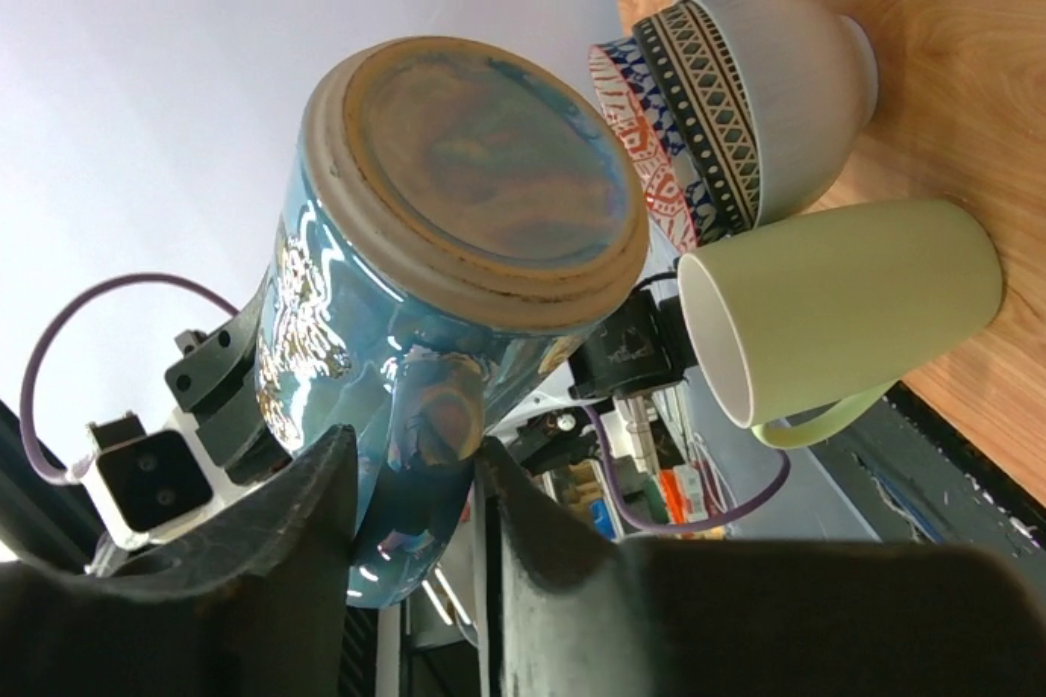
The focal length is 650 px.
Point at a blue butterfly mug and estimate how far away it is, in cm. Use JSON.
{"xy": [463, 246], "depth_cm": 12.8}
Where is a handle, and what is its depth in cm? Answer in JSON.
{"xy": [802, 435], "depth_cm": 31.5}
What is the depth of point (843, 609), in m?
0.031
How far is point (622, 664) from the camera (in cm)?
3.2
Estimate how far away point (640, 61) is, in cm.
27.7
